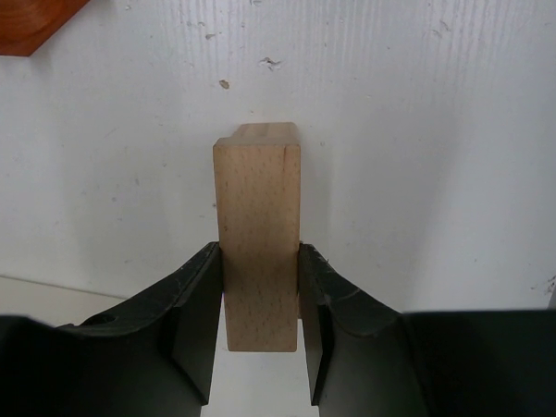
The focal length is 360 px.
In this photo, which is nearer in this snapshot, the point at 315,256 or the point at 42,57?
the point at 315,256

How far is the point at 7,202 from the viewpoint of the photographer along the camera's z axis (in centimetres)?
22.6

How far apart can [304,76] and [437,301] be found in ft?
0.544

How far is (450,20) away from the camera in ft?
0.588

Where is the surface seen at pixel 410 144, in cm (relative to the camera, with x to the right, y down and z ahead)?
(7.4, -3.5, 20.2)

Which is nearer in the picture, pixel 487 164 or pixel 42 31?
pixel 42 31

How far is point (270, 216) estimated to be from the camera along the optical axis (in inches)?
5.19

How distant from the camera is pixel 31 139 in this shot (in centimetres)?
21.1

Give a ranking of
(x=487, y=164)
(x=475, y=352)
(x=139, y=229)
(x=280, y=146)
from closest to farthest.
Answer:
(x=475, y=352)
(x=280, y=146)
(x=487, y=164)
(x=139, y=229)

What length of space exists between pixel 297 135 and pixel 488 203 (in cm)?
11.9

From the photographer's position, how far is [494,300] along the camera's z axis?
0.235 meters

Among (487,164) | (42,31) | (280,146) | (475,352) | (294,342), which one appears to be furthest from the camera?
(487,164)

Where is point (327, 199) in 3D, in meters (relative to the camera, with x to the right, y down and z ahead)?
(0.030, -0.005, 0.216)

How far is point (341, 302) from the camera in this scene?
8.5 cm

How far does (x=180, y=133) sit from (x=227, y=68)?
0.044 meters

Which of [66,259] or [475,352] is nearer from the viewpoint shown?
[475,352]

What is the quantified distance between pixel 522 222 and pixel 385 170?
8.9cm

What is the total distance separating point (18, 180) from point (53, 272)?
6.6 centimetres

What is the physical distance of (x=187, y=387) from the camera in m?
0.089

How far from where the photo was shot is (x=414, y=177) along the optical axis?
20.8 centimetres

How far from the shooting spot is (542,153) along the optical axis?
0.656 feet

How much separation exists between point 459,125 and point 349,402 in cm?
17.8

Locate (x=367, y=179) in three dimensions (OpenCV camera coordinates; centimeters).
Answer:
(5.2, -1.7, 21.0)
